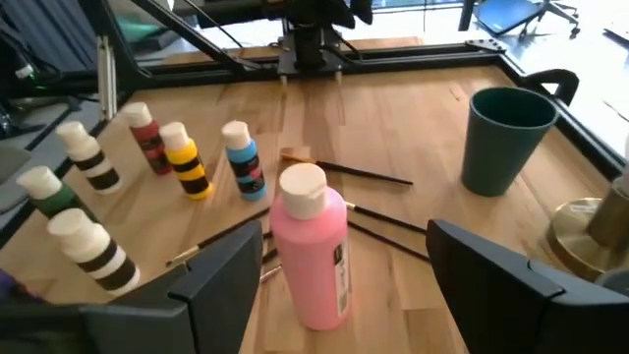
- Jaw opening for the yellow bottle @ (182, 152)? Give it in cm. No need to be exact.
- 3 centimetres.
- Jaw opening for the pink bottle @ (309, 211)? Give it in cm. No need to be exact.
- 5 centimetres.
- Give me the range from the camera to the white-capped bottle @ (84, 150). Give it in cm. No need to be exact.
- 38 centimetres.
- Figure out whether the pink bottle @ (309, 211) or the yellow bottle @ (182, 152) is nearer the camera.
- The pink bottle.
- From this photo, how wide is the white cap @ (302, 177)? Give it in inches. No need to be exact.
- 1 inch.
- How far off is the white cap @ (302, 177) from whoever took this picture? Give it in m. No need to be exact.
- 0.18 metres.
